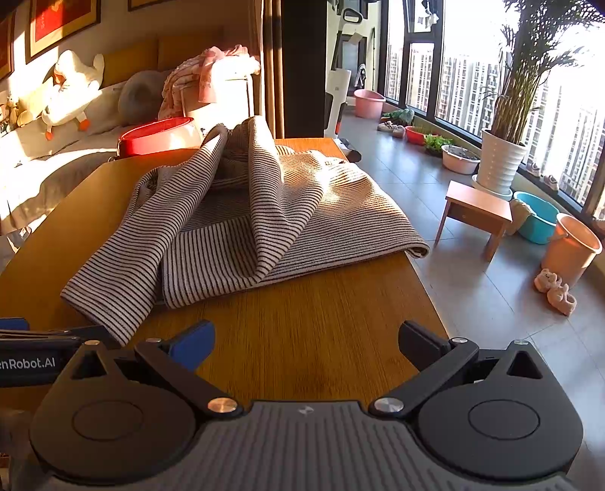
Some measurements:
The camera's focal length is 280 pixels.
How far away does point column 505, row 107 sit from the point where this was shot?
1.23 m
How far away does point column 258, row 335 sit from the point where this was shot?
0.19 m
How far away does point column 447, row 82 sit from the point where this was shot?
2.14 m
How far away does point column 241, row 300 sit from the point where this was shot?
0.22 m
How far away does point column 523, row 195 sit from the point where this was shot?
1.29 m
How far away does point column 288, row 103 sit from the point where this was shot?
1.29 m
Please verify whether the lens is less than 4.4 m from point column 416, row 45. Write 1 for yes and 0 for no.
1
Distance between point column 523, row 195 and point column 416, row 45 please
2.36 m
